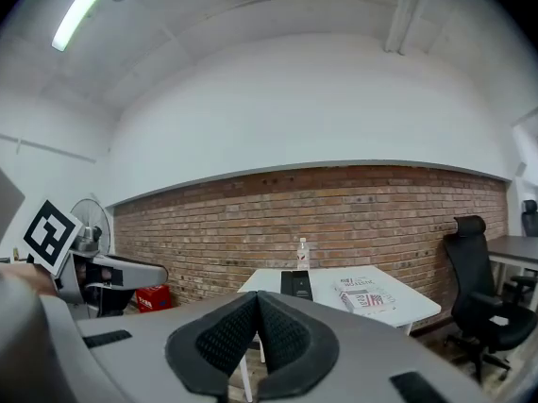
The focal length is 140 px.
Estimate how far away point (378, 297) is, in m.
0.381
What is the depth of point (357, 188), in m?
0.843
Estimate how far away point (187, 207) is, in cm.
121.3
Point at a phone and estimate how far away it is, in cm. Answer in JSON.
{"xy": [295, 285], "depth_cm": 53.5}
